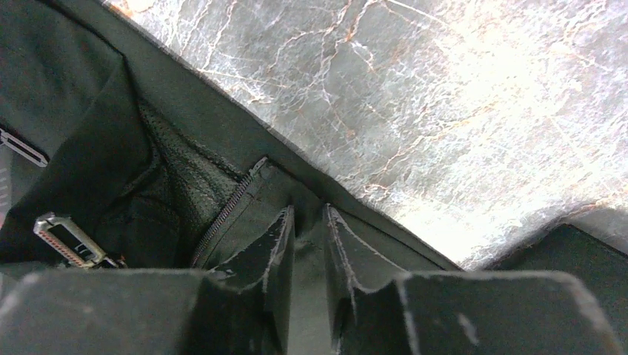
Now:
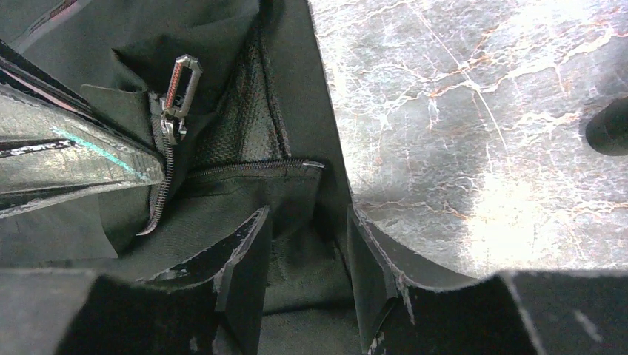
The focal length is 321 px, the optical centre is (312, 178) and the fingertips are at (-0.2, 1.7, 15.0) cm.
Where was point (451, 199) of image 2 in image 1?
[442, 115]
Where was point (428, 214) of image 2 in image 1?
[432, 143]
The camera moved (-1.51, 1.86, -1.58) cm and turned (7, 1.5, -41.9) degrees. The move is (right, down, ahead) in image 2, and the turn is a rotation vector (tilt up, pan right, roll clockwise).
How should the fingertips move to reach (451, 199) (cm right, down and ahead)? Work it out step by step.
Match in image 1: (442, 115)
Lens distortion: small
Without the rotation = (442, 115) rotated by (-7, -1.5, 41.9) degrees = (428, 250)
Disparity in y = 250 - 199 = 51 px
Pixels from centre = 250 - 178 = 72 px
Depth = (focal length · move down - pixels from centre · move ahead) / disparity = (321 · 1.86 - 72 · (-1.58)) / 51 = (597.06 - (-113.76)) / 51 = 710.82 / 51 = 13.9 cm
Right of the camera = (x - centre x) · depth / focal length = (451 - 312) · 13.9 / 321 = 6.0 cm
Down from the camera = (y - centre y) · depth / focal length = (199 - 178) · 13.9 / 321 = 0.9 cm
Offset = (right, down, depth) - fingertips = (6.0, 0.9, 13.9) - (-0.2, 1.7, 15.0) = (6.2, -0.8, -1.1) cm
If I closed now, would that point be between the fingertips? no
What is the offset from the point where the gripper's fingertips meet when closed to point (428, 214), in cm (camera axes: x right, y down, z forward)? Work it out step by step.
Match in image 1: (432, 143)
Lens distortion: small
Without the rotation = (432, 143) rotated by (-7, -1.5, 41.9) degrees = (403, 265)
Disparity in y = 265 - 214 = 51 px
Pixels from centre = 265 - 178 = 87 px
Depth = (focal length · move down - pixels from centre · move ahead) / disparity = (321 · 1.86 - 87 · (-1.58)) / 51 = (597.06 - (-137.46)) / 51 = 734.52 / 51 = 14.4 cm
Right of the camera = (x - centre x) · depth / focal length = (428 - 312) · 14.4 / 321 = 5.2 cm
Down from the camera = (y - centre y) · depth / focal length = (214 - 178) · 14.4 / 321 = 1.6 cm
Offset = (right, down, depth) - fingertips = (5.2, 1.6, 14.4) - (-0.2, 1.7, 15.0) = (5.4, -0.1, -0.6) cm
If I closed now, would that point be between the fingertips? no
